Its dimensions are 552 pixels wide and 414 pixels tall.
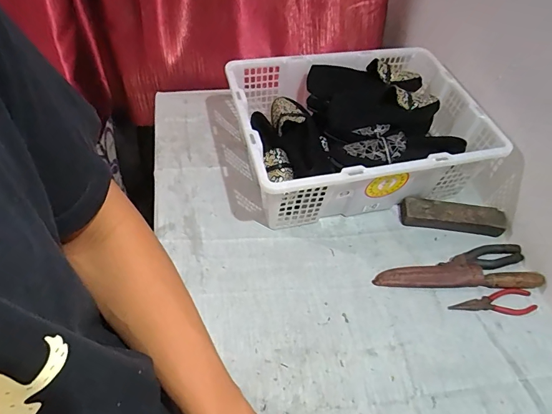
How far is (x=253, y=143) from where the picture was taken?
654 millimetres

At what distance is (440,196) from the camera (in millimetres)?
791

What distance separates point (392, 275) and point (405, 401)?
20.1 cm

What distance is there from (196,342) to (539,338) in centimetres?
58.7

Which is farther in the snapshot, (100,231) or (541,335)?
(541,335)

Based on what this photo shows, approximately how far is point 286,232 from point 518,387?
44.6 cm

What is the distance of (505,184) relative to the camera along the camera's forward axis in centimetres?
75.2

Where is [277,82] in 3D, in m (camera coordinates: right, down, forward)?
(0.004, -0.274, 0.845)

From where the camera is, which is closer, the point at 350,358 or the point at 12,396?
the point at 12,396

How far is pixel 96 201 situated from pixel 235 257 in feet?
1.344

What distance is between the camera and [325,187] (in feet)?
2.145

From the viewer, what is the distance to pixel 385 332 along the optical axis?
2.077ft

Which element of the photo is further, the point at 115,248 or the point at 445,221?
the point at 445,221

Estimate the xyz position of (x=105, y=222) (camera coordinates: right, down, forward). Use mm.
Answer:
(-149, 13, 337)

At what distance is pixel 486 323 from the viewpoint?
2.133 ft

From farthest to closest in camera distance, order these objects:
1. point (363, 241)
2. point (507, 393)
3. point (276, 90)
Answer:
point (276, 90)
point (363, 241)
point (507, 393)

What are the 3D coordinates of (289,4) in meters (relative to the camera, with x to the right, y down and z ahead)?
(0.033, -0.514, 0.974)

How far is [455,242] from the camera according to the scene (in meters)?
0.743

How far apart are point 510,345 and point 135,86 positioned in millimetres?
999

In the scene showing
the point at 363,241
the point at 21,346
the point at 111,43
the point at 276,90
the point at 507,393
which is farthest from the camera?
the point at 111,43

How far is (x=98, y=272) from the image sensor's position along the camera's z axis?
1.105ft

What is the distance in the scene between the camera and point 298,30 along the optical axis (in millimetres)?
1018

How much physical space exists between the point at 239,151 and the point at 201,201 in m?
0.162
